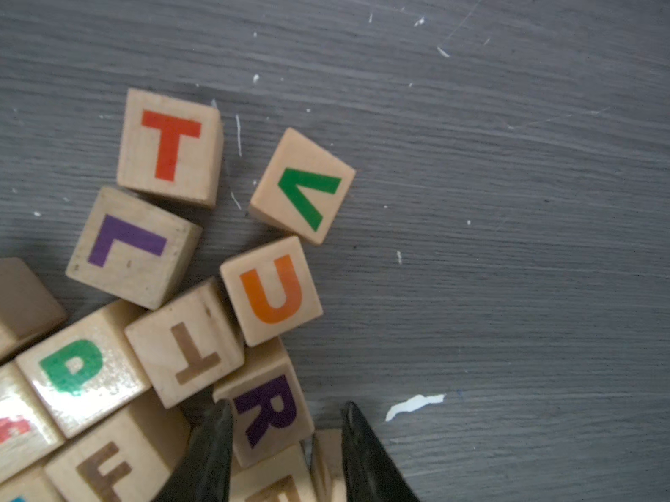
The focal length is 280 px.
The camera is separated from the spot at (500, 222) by 158 mm.
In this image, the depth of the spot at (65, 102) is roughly 98 mm.
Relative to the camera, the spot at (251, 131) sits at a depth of 119 mm.
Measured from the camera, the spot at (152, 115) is 85 mm away.
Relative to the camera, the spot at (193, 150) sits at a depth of 88 mm.
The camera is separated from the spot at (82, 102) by 100 mm.
